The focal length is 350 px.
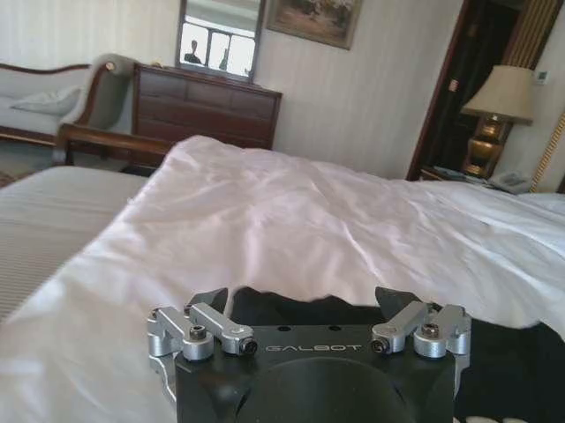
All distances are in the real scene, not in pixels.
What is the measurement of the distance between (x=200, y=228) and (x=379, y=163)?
122.23 inches

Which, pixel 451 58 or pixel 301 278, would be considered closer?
pixel 301 278

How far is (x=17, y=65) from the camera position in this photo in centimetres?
268.0

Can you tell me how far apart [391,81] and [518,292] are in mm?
2958

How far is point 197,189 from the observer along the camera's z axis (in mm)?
785

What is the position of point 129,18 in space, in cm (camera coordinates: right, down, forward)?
(-120.8, -155.0, 270.4)

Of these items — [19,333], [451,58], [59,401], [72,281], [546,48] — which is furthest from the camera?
[451,58]

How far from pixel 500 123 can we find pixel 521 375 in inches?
89.08

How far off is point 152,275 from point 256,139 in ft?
7.992

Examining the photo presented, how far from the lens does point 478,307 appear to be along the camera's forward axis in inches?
21.54

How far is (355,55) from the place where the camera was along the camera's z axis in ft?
10.076

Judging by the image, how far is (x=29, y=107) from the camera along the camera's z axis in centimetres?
226.8

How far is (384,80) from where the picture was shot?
318.2 cm

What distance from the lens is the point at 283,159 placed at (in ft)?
4.286

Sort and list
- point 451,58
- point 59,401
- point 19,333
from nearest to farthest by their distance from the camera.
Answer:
point 59,401 < point 19,333 < point 451,58

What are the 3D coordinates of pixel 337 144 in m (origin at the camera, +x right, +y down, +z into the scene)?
(0.514, -0.684, 3.324)

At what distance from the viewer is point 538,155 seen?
2100 mm

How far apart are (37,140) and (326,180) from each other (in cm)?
214.0

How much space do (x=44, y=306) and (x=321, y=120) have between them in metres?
3.108

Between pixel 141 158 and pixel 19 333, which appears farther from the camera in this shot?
pixel 141 158

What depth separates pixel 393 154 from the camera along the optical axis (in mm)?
3441

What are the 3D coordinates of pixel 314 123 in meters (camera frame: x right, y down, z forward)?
(0.287, -0.853, 3.229)
